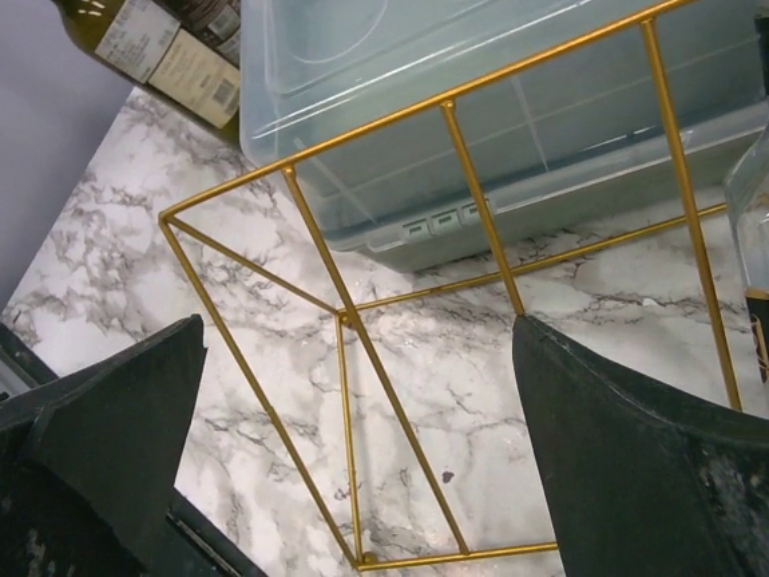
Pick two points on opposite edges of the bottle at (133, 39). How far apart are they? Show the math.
True size: about 7.0 cm
Opposite edges: (113, 70), (157, 4)
Size in pixels = sqrt((157 - 113)^2 + (70 - 4)^2) = 79 px
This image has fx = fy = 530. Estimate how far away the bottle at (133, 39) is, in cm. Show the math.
Depth = focal length * true size / size in pixels = 530 * 7.0 / 79 = 47.0 cm
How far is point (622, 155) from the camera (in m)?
0.286
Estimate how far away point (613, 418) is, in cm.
8.2
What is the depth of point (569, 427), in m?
0.102
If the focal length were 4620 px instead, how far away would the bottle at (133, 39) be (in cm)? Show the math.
Depth = focal length * true size / size in pixels = 4620 * 7.0 / 79 = 409.4 cm
